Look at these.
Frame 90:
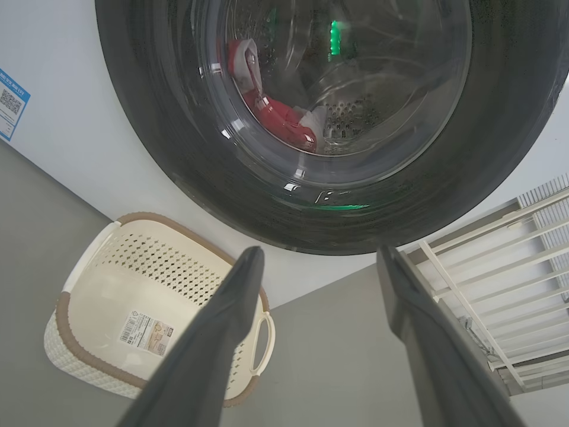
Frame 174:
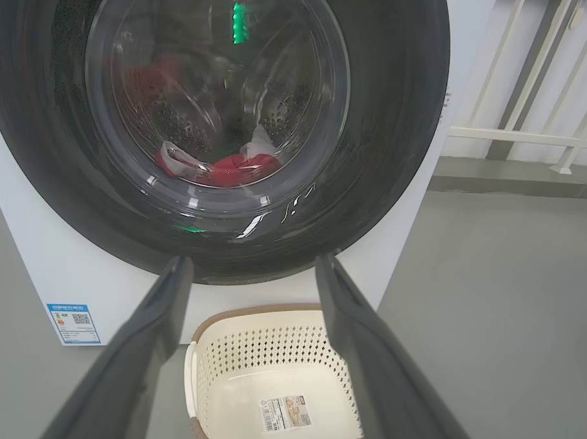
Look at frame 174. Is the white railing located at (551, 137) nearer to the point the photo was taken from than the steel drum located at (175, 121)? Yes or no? No
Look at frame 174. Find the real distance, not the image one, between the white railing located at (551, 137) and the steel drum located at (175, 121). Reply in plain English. They're about 165.0cm apart.
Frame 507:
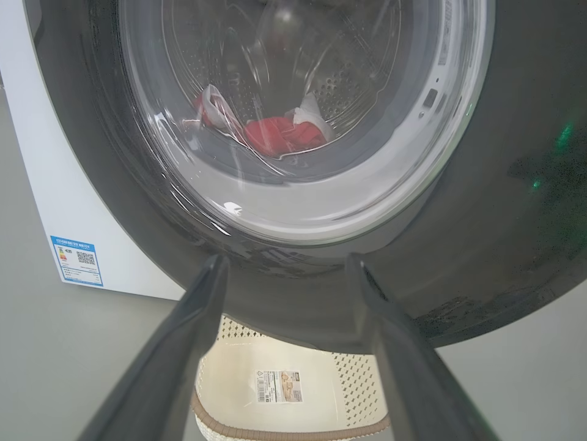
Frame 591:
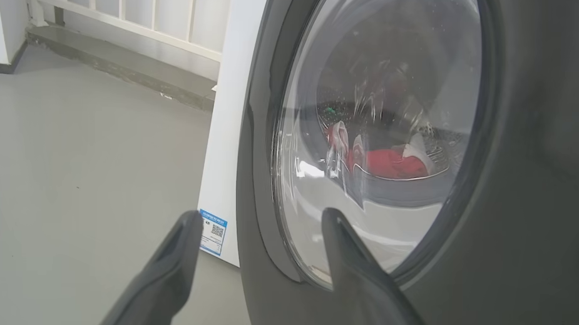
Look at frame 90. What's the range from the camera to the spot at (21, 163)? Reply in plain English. Close to 51.6cm.
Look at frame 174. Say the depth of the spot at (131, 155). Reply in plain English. It's about 41.8cm away.
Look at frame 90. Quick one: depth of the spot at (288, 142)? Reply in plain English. That's 49.0cm.
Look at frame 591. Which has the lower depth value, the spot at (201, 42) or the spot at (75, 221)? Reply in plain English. That's the spot at (75, 221).
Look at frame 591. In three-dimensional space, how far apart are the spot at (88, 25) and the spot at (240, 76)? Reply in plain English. It comes to 153.5cm.
